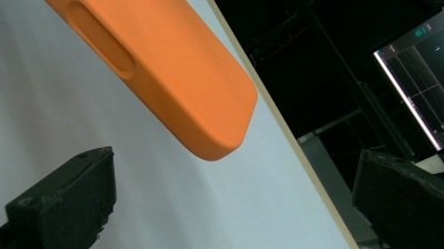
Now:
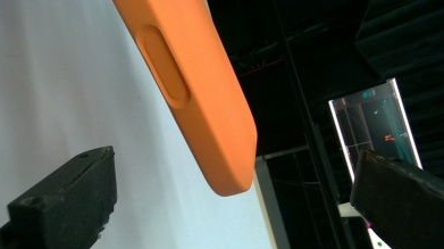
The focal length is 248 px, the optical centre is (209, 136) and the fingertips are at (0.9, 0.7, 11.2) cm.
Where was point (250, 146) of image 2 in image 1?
[243, 104]
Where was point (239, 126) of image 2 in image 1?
[220, 86]
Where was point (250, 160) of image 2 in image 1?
[244, 119]
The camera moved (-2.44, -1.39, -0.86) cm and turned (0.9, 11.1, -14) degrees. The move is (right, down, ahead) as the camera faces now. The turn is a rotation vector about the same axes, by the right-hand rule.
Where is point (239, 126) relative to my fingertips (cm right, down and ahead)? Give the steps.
Same point in image 1: (220, 86)
Lens distortion: small
Corrected for the turn = (220, 86) rotated by (-0.9, -11.1, 14) degrees = (184, 88)
Parallax in x = 184 − 239 = -55 px
Pixels from centre = 184 − 209 = -25 px
Depth = (focal length × move right − pixels from centre × move ahead) / parallax = (248 × (-2.44) − (-25) × (-0.86)) / (-55) = (-605.12 − 21.5) / (-55) = -626.62 / (-55) = 11.4 cm
Right of the camera = (x − centre x) × depth / focal length = (239 − 209) × 11.4 / 248 = 1.4 cm
Down from the camera = (y − centre y) × depth / focal length = (126 − 136) × 11.4 / 248 = -0.5 cm
From the fingertips = (right, down, depth) − fingertips = (1.4, -0.5, 11.4) − (0.9, 0.7, 11.2) = (0.5, -1.2, 0.2) cm
Between the fingers? yes
